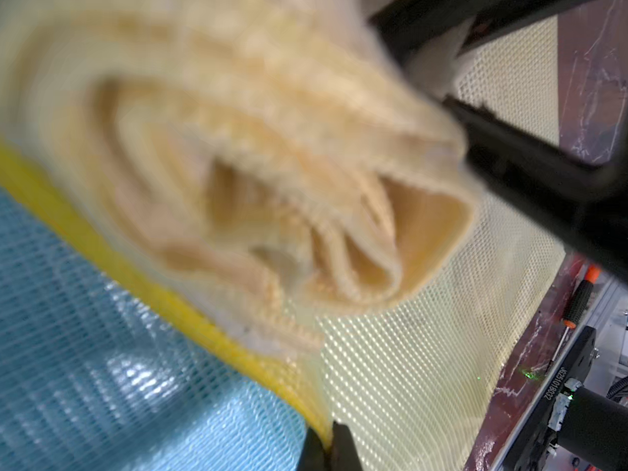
**Question:** what is distance of the blue bag located at (28, 364) to the camera
Measure in mm. Reply in plain English.
**Answer:** The photo places the blue bag located at (28, 364) at a depth of 73 mm.

**Question:** Measure how far the spot at pixel (540, 143) and the blue bag located at (28, 364) are from each other. Measure in mm. Reply in plain English.
**Answer:** Taking depth into account, the spot at pixel (540, 143) and the blue bag located at (28, 364) are 117 mm apart.

**Question:** Judging from the image, how far is the spot at pixel (18, 311) from the spot at pixel (21, 320), in mm? Reply in plain English.
**Answer:** The vector from the spot at pixel (18, 311) to the spot at pixel (21, 320) has a length of 2 mm.

**Question:** Could you check if the spot at pixel (76, 435) is closer to the camera than 50 mm? Return a boolean.
**Answer:** false

